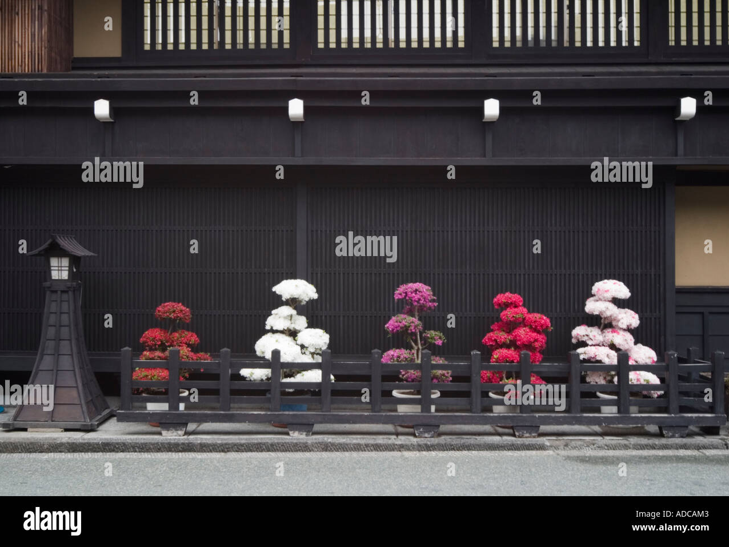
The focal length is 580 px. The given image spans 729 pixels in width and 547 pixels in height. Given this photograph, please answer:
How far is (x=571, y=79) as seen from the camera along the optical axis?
31.6ft

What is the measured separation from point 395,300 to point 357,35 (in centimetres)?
527

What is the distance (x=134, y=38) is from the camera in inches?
452

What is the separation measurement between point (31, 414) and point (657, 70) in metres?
11.9

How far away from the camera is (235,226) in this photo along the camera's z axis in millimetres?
10437

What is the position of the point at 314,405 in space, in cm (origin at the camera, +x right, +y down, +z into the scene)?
(-80, 213, 939)

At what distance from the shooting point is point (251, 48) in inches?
449

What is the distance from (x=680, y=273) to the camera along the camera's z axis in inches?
439

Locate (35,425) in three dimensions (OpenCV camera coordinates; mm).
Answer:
(-4858, 2242, 8616)

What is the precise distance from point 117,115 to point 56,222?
7.32 ft

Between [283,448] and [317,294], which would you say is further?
[317,294]

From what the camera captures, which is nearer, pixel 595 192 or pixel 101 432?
pixel 101 432

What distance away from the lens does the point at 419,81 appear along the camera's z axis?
9.75 meters

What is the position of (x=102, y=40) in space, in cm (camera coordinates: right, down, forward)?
(-523, -465, 1166)

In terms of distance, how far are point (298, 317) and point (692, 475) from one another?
5.88 metres

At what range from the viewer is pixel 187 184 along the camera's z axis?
10408 millimetres

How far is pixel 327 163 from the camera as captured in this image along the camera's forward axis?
9.82 meters

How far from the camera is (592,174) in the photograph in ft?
33.0

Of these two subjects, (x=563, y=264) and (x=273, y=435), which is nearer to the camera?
(x=273, y=435)

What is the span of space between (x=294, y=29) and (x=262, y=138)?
2.70 meters

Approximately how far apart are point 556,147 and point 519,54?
242 centimetres
